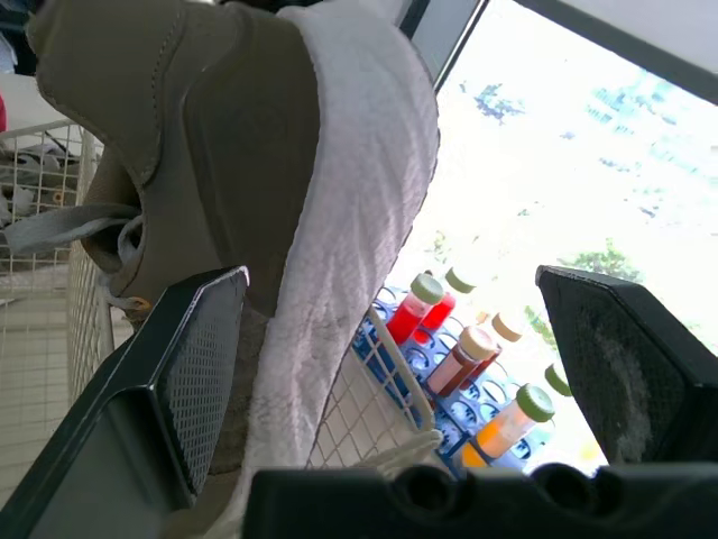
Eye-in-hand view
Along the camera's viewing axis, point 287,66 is 12.3 centimetres out.
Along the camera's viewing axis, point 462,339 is 46.0 centimetres out.
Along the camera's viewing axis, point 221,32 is 12.1 centimetres out.
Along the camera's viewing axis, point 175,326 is 6.9 centimetres out.
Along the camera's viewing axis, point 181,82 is 11.9 centimetres out.
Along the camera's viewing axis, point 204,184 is 12.1 centimetres out.
